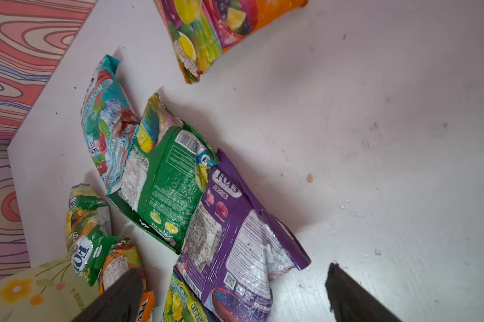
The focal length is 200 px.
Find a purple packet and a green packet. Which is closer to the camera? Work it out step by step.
Purple packet: pixel (241, 248), depth: about 17.9 cm
Green packet: pixel (170, 161), depth: about 22.5 cm
Comparison: 17.9 < 22.5
Answer: purple packet
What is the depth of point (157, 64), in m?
0.276
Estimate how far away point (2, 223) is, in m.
0.593
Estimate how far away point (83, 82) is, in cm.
37.3
